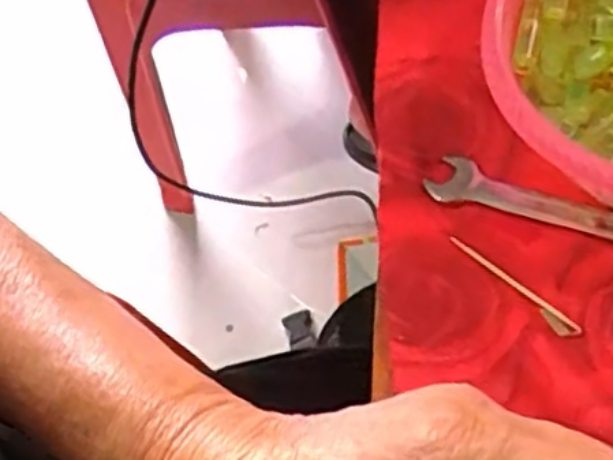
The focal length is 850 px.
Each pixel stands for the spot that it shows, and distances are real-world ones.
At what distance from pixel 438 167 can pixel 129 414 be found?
17.1 centimetres

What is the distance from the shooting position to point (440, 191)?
0.35m

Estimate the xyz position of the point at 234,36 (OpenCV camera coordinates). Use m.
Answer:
(-0.095, -0.259, 1.148)

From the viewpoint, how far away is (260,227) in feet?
3.22

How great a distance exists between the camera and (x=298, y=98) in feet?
3.69

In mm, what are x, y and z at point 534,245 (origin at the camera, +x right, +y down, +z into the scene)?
(89, 6, 324)

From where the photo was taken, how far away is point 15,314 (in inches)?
10.68

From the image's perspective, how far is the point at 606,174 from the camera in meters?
0.28

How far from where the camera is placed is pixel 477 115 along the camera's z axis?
361 millimetres

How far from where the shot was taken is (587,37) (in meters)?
0.32

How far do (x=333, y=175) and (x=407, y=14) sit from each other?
56.2 centimetres

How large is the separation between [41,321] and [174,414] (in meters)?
0.06

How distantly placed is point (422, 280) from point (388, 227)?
0.095 feet

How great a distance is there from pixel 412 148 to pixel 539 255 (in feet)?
0.24

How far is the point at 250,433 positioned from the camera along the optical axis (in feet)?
0.77

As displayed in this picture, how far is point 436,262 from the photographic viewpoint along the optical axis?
1.066 ft

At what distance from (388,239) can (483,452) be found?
0.15m

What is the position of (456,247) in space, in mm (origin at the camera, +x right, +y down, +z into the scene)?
(59, 7, 330)
